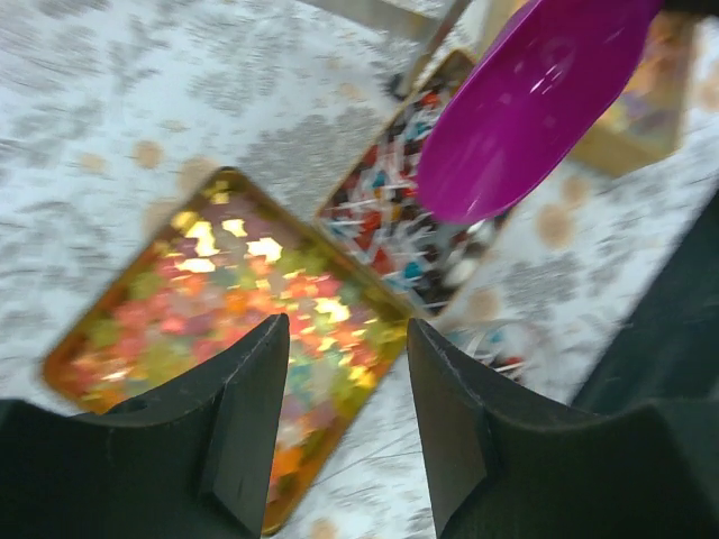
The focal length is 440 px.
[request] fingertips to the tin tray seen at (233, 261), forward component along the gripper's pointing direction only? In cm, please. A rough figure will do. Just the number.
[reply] 13
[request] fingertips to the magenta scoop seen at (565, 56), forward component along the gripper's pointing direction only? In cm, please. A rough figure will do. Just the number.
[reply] 12
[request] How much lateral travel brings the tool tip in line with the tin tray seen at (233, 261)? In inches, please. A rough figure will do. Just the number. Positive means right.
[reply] -3
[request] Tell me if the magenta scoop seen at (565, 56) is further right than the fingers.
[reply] yes
